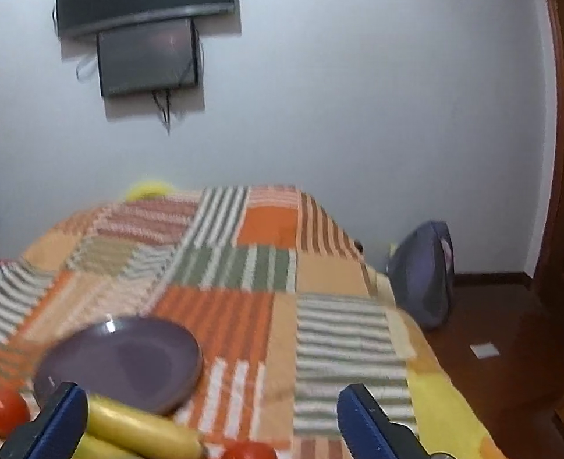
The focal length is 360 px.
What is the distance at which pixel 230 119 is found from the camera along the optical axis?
1442 mm

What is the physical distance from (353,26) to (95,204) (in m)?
1.392

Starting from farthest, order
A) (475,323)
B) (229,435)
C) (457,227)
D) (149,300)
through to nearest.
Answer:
(457,227)
(475,323)
(149,300)
(229,435)

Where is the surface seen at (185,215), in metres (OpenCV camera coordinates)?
(-0.208, -0.032, 0.765)

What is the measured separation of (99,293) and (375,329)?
42.2 centimetres

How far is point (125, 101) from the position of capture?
134.8 cm

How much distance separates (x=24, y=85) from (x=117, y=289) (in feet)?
4.455

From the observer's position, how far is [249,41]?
1.349 metres

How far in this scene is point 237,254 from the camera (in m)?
0.637

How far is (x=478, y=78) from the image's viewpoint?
150.3 centimetres

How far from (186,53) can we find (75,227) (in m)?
0.910

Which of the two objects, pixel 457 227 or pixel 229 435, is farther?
pixel 457 227

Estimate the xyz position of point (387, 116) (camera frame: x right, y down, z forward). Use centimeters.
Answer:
(48.2, -51.2, 151.7)

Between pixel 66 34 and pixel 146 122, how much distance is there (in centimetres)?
54.8

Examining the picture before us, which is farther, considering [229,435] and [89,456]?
[229,435]

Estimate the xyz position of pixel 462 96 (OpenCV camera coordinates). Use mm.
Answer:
(900, -675, 1523)

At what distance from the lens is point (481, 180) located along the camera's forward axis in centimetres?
167.5

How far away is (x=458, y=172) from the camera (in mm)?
1642

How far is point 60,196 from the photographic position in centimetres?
141.7

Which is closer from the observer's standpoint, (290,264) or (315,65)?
(290,264)

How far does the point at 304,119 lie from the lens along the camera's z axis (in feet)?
4.865

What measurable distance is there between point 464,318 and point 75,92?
2.028 meters

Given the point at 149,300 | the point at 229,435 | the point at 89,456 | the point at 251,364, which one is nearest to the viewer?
the point at 89,456
